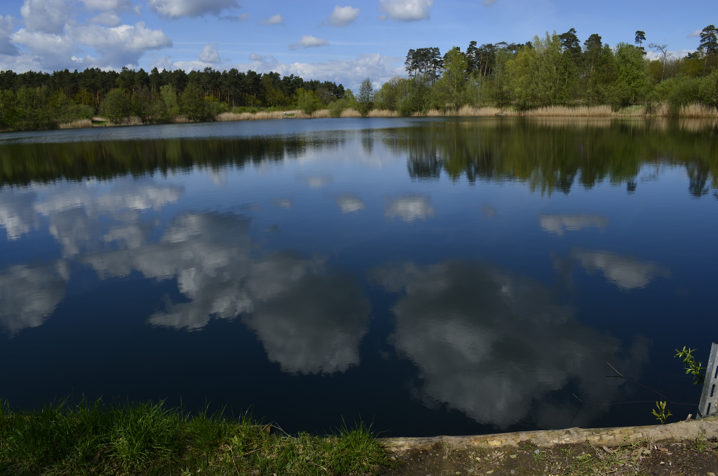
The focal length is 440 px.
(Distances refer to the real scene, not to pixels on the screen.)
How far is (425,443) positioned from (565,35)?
85286 mm

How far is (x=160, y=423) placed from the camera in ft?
9.93

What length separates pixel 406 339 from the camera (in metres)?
4.50

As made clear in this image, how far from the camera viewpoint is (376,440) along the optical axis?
9.51 feet

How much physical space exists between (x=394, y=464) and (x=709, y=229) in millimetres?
8357

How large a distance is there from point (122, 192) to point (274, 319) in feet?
32.4

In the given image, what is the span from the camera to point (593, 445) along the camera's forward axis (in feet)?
9.17

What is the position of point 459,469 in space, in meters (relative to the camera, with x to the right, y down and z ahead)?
(0.61, 1.40, 2.65)

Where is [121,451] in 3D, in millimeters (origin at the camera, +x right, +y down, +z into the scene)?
(-1529, 1377, 2814)

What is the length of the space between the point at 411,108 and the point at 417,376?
6843 centimetres

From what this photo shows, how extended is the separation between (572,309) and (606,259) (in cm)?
199

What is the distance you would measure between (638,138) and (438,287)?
21.6 m

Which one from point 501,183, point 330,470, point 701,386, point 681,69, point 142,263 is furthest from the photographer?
point 681,69

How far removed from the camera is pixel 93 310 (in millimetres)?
5402

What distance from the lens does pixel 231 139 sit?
32.3 metres

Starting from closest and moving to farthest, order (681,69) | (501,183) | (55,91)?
1. (501,183)
2. (681,69)
3. (55,91)

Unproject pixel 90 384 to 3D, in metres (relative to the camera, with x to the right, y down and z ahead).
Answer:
(-2.45, 1.33, 3.98)

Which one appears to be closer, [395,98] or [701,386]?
[701,386]

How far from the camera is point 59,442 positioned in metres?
2.90

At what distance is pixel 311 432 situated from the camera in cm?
335

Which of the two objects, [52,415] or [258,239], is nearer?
[52,415]

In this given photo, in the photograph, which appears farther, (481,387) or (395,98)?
(395,98)

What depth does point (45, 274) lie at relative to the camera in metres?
6.59
